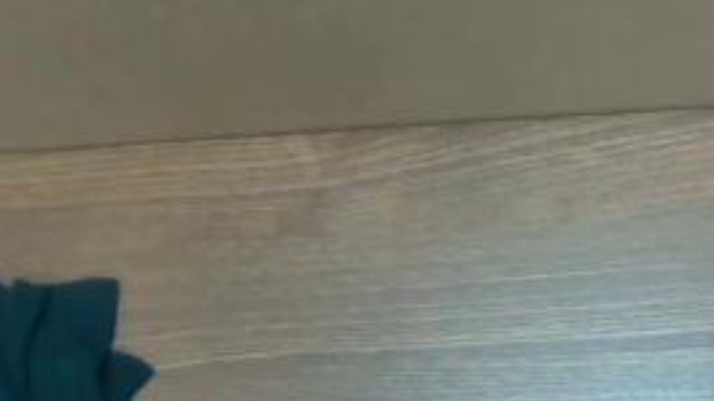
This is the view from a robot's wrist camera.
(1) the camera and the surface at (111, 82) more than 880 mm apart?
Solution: No.
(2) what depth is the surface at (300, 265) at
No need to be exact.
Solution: 580 mm.
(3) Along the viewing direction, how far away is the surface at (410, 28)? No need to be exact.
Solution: 526 mm.
